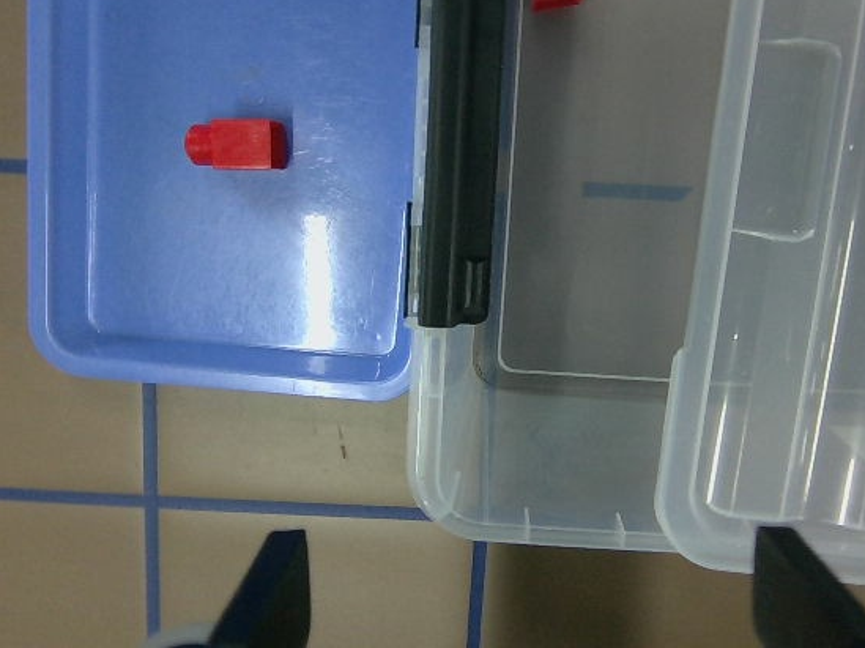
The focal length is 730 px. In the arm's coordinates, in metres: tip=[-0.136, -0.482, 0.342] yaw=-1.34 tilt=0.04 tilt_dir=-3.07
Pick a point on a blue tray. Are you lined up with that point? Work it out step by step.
Blue tray: pixel (186, 8)
Spot straight below the gripper: (501, 284)
Gap right in the image ≈ -0.204 m
Gap up in the image ≈ 0.185 m
Image right, in the arm's axes = (cos(yaw), sin(yaw)) = (cos(-1.34), sin(-1.34)) = (0.229, -0.973)
Image up, in the arm's axes = (-sin(yaw), cos(yaw)) = (0.973, 0.229)
Move = gap right × image right + gap up × image up = -0.204 × (0.229, -0.973) + 0.185 × (0.973, 0.229) = (0.133, 0.241) m
New position = tip + move = (-0.136, -0.482) + (0.133, 0.241) = (-0.003, -0.241) m
Distance to move = √(0.133² + 0.241²) = 0.275 m
Lined up (within 0.02 m)? 0.275 ≥ 0.02, so no
